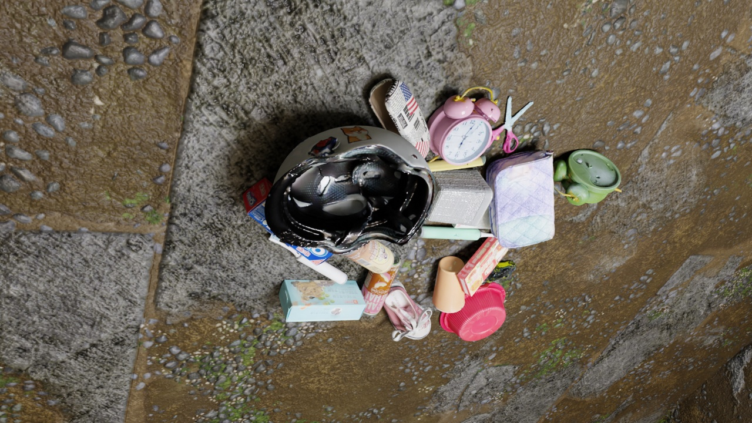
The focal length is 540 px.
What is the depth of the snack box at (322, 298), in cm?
114.1
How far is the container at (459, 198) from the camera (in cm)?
106.0
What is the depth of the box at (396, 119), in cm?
90.8
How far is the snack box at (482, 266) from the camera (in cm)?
123.9
